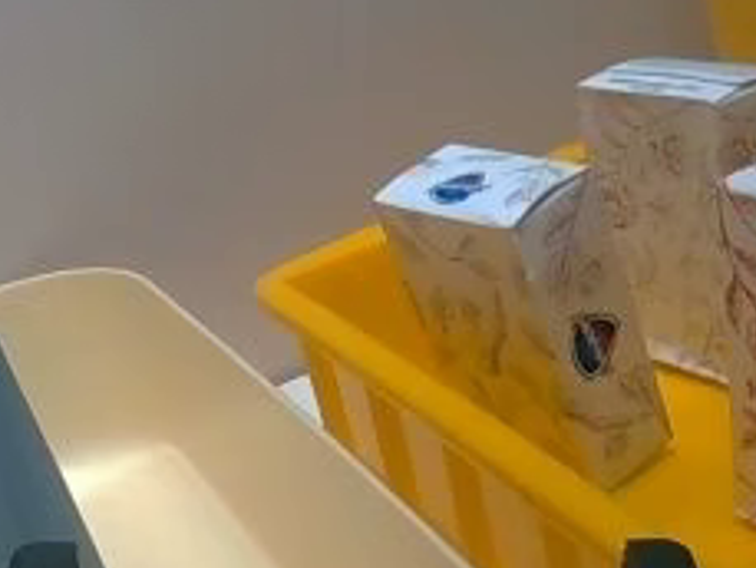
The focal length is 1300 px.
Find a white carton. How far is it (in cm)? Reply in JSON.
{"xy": [513, 269], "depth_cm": 35.2}
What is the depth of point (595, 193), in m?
0.36
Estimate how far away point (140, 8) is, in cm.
46.6
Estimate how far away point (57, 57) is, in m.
0.46
